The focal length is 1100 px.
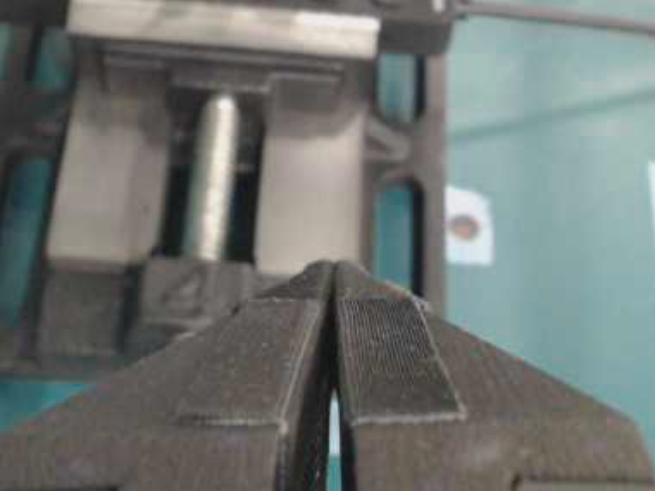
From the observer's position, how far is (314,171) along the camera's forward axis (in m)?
0.353

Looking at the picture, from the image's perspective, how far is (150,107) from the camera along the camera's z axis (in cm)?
35.8

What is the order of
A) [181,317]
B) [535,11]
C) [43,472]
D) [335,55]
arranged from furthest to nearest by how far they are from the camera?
[535,11] > [335,55] > [181,317] > [43,472]

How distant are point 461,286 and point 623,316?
5.5 centimetres

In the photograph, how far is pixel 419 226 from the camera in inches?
14.54

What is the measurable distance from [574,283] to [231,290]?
5.00 inches

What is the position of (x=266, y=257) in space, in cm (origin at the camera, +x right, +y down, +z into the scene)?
(-1.9, 0.4, 33.6)

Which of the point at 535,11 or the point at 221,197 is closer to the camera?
the point at 221,197

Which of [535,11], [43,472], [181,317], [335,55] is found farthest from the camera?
[535,11]

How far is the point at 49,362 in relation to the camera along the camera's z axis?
32.6 cm

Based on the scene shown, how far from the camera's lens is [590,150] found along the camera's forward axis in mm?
395

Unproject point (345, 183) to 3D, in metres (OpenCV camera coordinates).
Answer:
(0.006, -0.020, 0.354)

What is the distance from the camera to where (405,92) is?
1.327 feet

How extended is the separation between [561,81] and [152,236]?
168 mm

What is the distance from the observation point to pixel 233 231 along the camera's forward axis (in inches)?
14.07

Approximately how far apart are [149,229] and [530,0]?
18.4 cm

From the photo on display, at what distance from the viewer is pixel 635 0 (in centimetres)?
43.0

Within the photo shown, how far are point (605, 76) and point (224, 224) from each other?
0.168m

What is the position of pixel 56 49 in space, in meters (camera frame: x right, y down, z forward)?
(-0.098, -0.071, 0.401)

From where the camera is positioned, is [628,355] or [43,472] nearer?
[43,472]

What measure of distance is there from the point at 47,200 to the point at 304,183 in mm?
88

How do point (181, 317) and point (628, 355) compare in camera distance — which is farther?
point (628, 355)

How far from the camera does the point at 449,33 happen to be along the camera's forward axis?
0.357 meters
